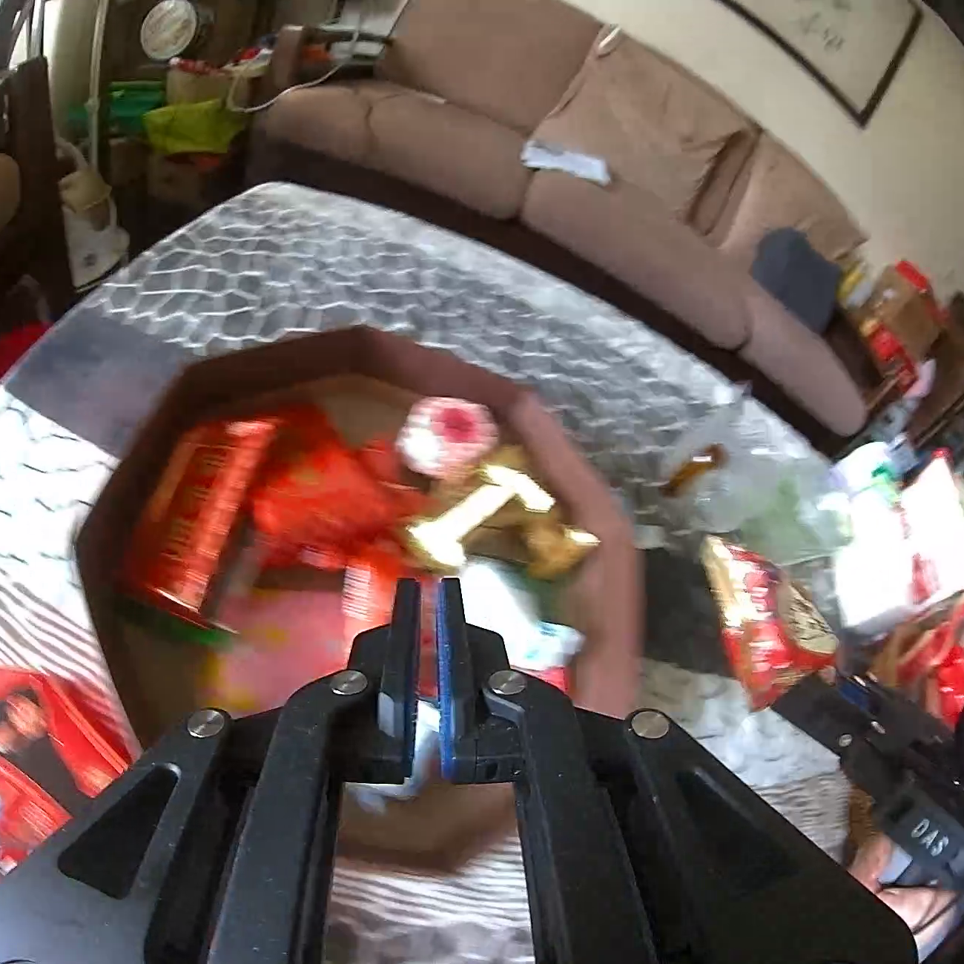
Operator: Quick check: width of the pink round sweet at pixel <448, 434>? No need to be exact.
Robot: The physical width of the pink round sweet at pixel <448, 434> comes out to 5cm.
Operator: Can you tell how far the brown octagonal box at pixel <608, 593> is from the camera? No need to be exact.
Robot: In camera coordinates, the brown octagonal box at pixel <608, 593> has a depth of 23cm.
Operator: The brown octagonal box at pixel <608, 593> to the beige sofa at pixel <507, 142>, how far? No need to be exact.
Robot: The straight-line distance between the brown octagonal box at pixel <608, 593> and the beige sofa at pixel <507, 142> is 110cm.
